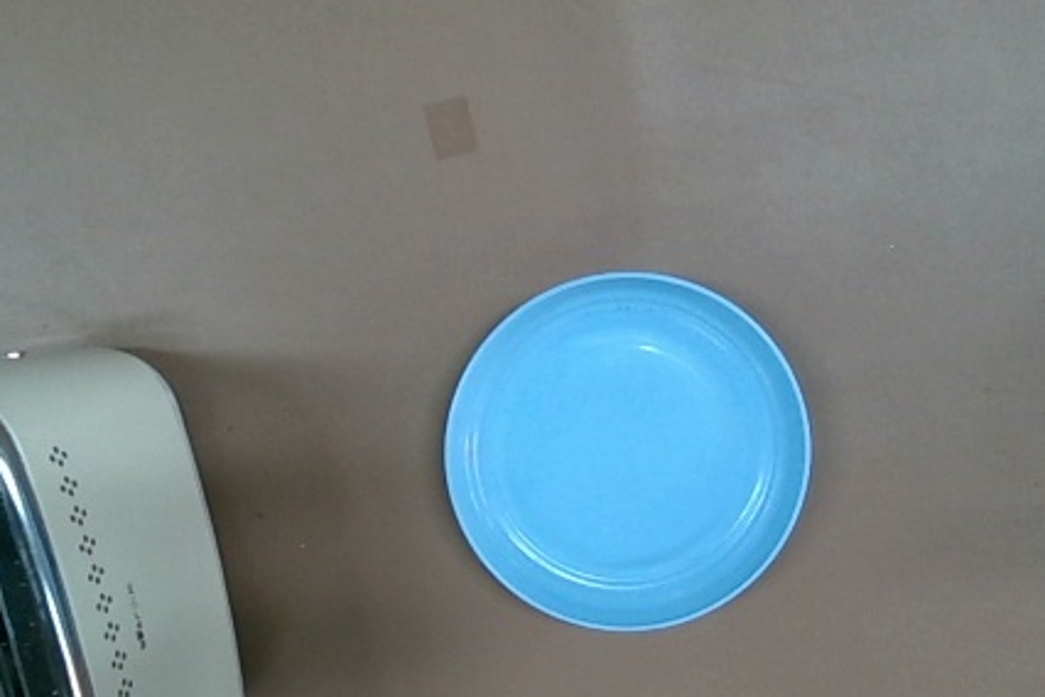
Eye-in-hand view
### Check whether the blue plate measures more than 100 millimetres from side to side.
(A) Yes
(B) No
(A)

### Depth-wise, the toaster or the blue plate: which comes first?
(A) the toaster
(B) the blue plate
(A)

